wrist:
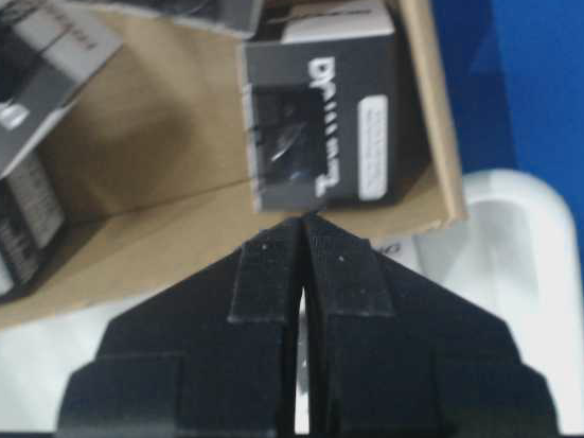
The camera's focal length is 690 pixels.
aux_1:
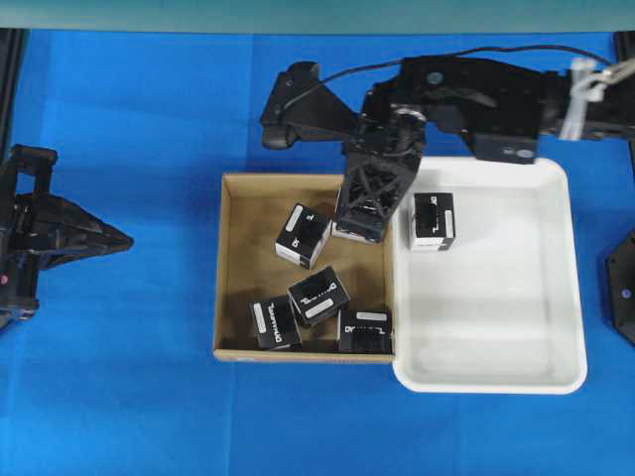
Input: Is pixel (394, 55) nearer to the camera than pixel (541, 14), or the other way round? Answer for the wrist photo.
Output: pixel (394, 55)
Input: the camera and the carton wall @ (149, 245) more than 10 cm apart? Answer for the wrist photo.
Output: yes
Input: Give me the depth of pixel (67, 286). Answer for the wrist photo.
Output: 26.0 cm
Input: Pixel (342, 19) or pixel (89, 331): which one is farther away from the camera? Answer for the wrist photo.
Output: pixel (89, 331)
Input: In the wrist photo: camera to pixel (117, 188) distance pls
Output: 29.1 cm
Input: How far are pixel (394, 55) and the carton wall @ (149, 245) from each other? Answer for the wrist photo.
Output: 12.1 cm
